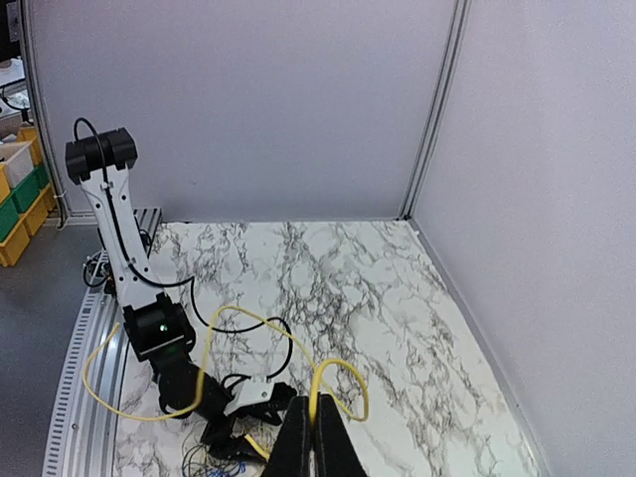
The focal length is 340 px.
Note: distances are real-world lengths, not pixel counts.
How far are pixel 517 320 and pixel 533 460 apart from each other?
0.279 meters

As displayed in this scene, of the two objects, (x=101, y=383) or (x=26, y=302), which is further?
(x=26, y=302)

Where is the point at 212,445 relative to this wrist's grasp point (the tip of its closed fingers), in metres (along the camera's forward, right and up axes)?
(0.303, -0.135, -0.235)

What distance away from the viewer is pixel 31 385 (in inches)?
17.38

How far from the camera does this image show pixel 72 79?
640 mm

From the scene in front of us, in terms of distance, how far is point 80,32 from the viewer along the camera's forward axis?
579mm

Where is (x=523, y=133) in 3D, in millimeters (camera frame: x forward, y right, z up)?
(558, 414, 199)

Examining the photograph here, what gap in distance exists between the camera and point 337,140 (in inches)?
34.42

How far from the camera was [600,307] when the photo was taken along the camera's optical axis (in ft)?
1.277

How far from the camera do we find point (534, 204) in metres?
0.543

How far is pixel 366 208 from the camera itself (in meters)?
1.024

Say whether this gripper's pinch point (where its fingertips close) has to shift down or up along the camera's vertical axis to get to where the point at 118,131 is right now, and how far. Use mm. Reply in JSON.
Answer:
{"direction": "up", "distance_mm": 189}

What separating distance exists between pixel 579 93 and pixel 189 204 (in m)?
0.949

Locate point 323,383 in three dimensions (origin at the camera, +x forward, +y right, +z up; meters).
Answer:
(0.559, 0.024, -0.255)

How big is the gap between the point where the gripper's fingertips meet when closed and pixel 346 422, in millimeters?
485

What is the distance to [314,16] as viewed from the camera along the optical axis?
2.190 ft

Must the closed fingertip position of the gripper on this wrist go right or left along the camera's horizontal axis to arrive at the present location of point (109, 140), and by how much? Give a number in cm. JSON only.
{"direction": "left", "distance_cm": 25.1}

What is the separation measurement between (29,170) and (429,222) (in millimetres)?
1122

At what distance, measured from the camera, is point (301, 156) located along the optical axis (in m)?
0.888

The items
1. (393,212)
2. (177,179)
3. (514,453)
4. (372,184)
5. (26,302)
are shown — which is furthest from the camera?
(393,212)

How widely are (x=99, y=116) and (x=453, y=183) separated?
910 mm

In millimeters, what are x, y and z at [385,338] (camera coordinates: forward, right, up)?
(649, 149, -203)

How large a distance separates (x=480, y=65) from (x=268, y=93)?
50.8 cm

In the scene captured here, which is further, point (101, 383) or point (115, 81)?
point (115, 81)

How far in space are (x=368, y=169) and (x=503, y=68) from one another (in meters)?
0.464

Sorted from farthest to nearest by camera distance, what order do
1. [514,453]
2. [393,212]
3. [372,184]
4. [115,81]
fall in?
[393,212] → [372,184] → [115,81] → [514,453]

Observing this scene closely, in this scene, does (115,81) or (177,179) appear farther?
(177,179)
